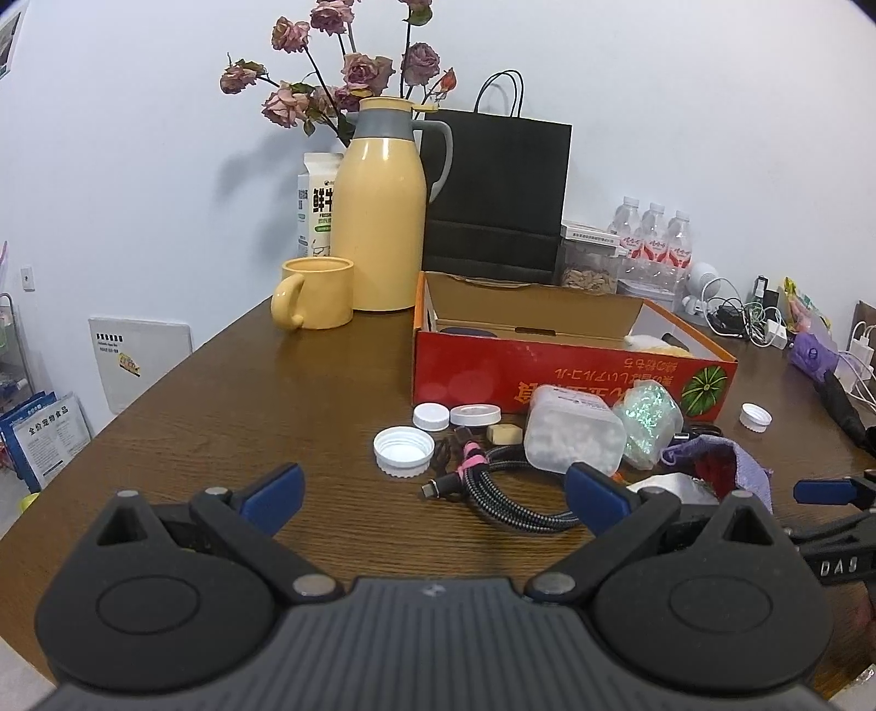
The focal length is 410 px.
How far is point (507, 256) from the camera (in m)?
0.680
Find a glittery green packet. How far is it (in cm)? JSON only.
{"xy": [651, 424], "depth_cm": 27.4}
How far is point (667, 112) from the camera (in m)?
0.630
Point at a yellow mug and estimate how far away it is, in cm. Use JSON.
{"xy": [317, 292], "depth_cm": 48.1}
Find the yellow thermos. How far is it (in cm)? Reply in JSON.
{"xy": [380, 218], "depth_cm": 52.5}
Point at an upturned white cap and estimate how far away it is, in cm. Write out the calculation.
Position in the image: (402, 450)
Opposite edges: (373, 449), (433, 454)
Apparent span = sqrt((433 - 373)^2 + (454 - 449)^2) = 60 px
Actual span ≈ 4.1 cm
Distance from the camera = focal length * actual span / apparent span = 410 * 4.1 / 60 = 28.0 cm
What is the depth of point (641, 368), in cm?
33.1
